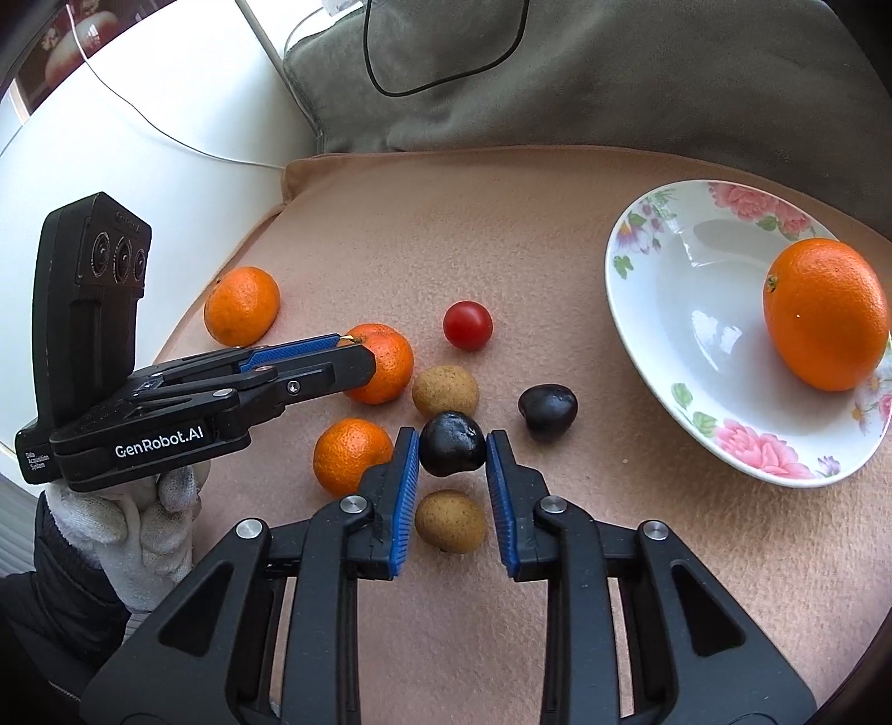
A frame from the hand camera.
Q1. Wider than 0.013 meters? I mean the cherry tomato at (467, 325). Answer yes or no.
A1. Yes.

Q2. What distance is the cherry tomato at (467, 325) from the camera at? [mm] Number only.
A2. 164

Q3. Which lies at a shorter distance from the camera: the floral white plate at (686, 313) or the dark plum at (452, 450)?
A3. dark plum

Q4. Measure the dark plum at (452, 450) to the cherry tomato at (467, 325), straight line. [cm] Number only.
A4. 6.8

